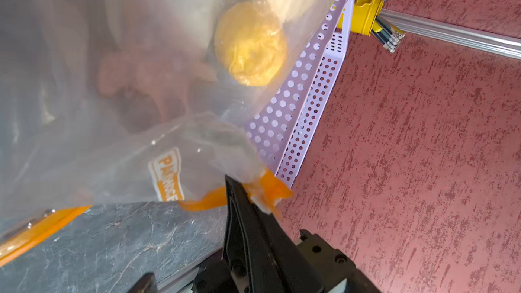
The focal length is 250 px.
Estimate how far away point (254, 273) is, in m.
0.151
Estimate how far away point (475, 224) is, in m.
0.688
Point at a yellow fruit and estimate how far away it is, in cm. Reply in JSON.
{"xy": [251, 41], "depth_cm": 22.5}
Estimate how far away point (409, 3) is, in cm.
73.0
